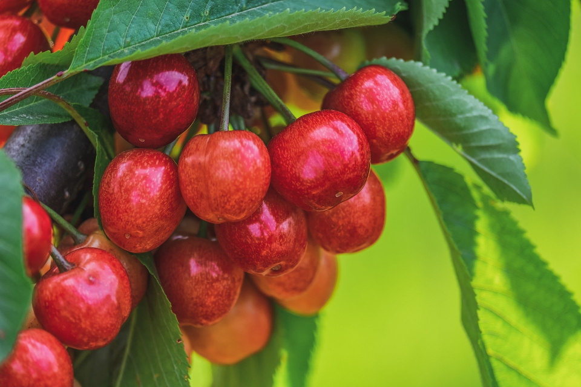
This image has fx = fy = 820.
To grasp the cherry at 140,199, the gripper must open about 0.02 meters.
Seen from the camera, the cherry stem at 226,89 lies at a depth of 0.20 meters.
